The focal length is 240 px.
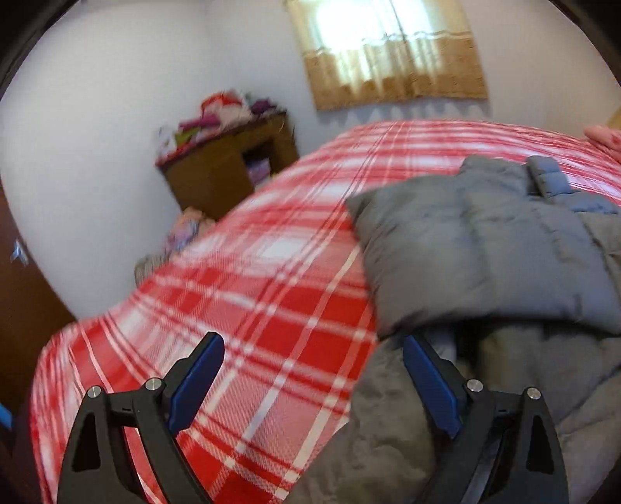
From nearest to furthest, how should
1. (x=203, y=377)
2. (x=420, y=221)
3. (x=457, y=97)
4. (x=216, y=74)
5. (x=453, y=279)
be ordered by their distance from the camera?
(x=203, y=377), (x=453, y=279), (x=420, y=221), (x=457, y=97), (x=216, y=74)

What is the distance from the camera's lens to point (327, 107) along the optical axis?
70.27 inches

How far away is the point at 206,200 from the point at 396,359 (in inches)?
67.34

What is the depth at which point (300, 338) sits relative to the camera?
18.2 cm

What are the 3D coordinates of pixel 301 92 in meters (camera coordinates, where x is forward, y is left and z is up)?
(1.798, 0.103, 1.638)

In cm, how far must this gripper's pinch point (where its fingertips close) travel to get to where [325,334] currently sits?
5.3

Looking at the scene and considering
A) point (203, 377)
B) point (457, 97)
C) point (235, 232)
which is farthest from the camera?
point (457, 97)

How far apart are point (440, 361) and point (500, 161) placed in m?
0.350

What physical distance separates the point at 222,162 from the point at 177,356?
154.7 centimetres

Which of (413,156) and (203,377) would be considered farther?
(413,156)

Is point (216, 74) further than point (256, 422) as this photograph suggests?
Yes

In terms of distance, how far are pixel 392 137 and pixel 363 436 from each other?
32.33 inches

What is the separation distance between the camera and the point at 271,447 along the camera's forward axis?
0.389ft

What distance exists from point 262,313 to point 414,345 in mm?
148

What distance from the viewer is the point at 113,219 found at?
123.1 centimetres

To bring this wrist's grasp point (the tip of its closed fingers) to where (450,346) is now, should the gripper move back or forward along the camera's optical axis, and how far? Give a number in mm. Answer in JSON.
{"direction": "back", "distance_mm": 20}

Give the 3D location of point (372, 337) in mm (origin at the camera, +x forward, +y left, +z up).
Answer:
(167, -44, -51)

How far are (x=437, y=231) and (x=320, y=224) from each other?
18.1 cm

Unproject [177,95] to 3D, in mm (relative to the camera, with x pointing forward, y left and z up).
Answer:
(1448, 1193, 1512)

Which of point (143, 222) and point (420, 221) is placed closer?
point (420, 221)

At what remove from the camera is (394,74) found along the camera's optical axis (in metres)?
1.358

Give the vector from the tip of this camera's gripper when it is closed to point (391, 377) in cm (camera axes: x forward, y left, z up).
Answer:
(-2.2, -4.1, -2.2)

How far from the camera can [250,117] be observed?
1.635m

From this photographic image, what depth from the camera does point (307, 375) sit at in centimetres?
15.6

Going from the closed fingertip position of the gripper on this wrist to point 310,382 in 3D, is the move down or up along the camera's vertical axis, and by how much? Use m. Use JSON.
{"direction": "down", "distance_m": 0.044}

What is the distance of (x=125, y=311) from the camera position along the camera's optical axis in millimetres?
285

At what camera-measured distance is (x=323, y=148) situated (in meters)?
0.750
